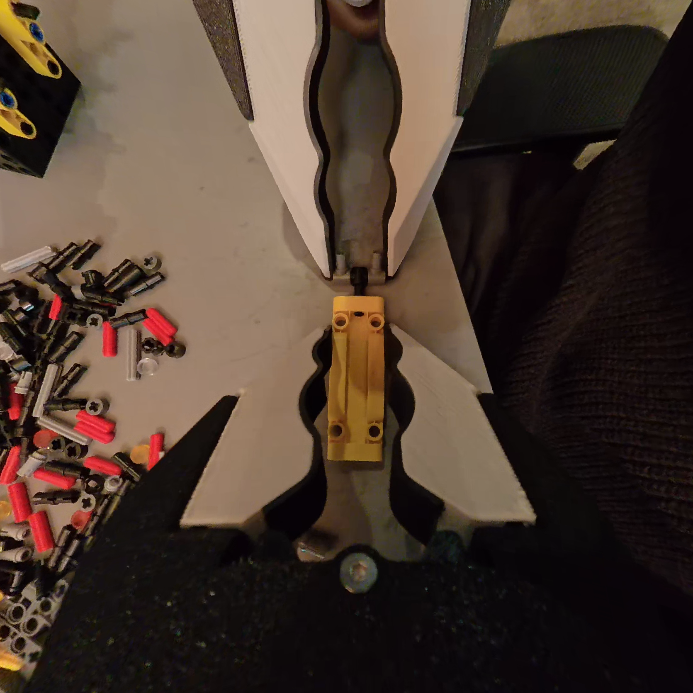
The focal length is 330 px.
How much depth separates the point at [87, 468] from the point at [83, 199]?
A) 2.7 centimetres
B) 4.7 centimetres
A) 2.7 centimetres
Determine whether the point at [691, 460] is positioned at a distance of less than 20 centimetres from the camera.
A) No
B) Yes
B) Yes
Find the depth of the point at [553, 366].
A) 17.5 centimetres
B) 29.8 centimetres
A) 17.5 centimetres
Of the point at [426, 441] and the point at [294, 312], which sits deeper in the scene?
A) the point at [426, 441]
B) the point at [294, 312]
B) the point at [294, 312]
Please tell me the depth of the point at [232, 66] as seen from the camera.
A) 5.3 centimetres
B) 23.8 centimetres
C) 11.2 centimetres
C) 11.2 centimetres
